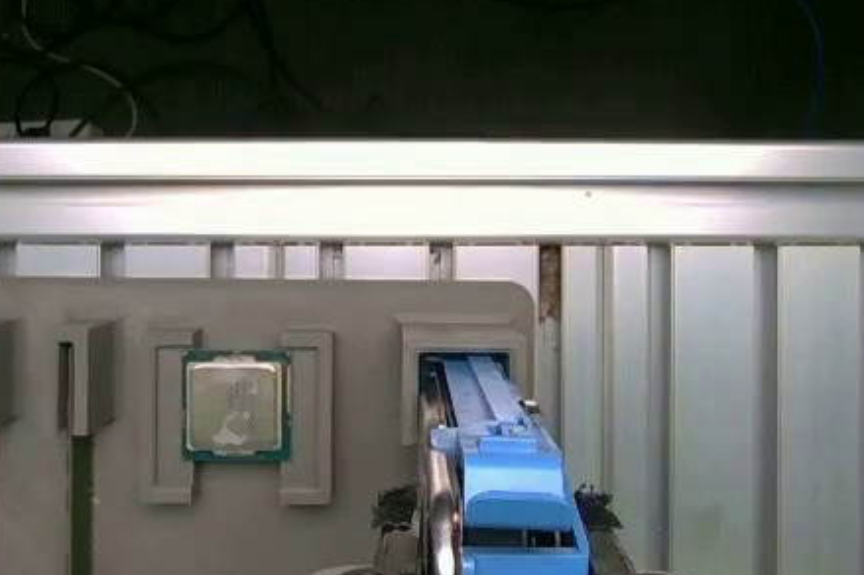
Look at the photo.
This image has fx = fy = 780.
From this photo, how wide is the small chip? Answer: Approximately 3.5 cm.
